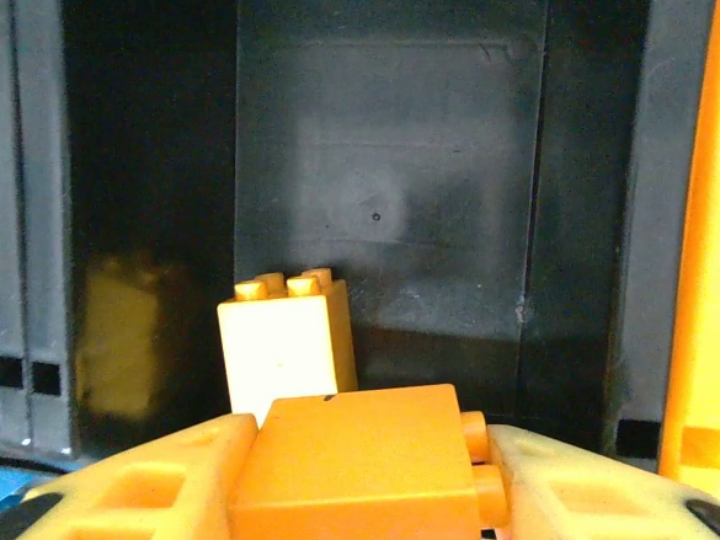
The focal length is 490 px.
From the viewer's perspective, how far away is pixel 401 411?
0.090 m

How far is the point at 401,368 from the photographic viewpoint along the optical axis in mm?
163

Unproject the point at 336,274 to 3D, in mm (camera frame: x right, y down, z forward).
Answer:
(-8, 2, 162)

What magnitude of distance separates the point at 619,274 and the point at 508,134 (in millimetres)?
82

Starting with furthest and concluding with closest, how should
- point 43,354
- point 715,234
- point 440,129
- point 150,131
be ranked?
point 440,129 → point 150,131 → point 43,354 → point 715,234

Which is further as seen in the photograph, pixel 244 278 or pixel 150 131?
pixel 244 278

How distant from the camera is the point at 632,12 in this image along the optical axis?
0.081 meters

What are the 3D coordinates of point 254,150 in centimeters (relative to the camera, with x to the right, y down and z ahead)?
(-3.5, -4.0, 16.1)

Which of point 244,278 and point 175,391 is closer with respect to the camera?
point 175,391

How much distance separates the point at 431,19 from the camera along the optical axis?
0.149m

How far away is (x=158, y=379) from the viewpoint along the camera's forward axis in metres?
0.125

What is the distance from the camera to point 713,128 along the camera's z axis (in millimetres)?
72

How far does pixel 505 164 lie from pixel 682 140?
77mm

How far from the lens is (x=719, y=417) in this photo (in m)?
0.077

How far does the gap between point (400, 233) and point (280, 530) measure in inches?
4.05

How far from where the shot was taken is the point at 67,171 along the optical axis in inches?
3.61

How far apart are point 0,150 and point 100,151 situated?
1.7 cm

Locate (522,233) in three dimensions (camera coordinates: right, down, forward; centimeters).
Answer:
(5.1, -1.2, 15.0)

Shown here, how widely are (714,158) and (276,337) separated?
0.106 m

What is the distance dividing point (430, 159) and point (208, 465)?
11.3 centimetres

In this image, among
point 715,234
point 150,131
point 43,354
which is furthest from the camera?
point 150,131

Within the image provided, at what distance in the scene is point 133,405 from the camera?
4.55 inches

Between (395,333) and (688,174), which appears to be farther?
(395,333)
